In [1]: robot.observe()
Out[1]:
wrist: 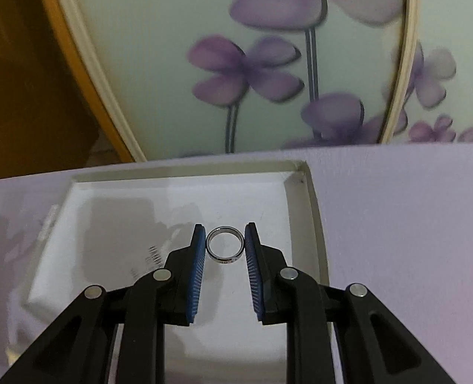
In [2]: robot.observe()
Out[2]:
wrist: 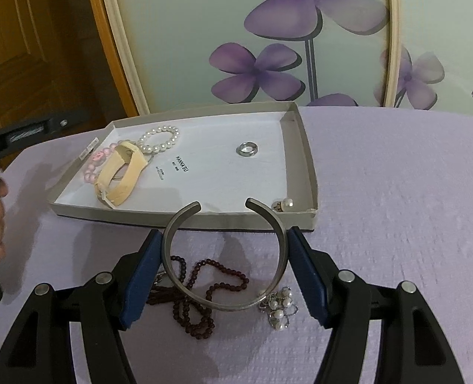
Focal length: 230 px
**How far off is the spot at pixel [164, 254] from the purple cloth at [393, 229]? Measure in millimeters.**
~178 millimeters

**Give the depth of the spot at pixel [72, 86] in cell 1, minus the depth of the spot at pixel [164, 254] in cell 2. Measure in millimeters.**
1231 millimeters

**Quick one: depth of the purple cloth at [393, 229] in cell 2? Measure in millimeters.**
~161 millimeters

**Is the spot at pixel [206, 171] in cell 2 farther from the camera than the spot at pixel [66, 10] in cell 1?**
no

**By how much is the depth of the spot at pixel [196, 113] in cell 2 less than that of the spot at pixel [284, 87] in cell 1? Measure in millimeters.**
210 millimeters

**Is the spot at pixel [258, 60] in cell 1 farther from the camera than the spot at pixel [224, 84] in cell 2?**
no

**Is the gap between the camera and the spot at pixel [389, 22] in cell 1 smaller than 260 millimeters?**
no

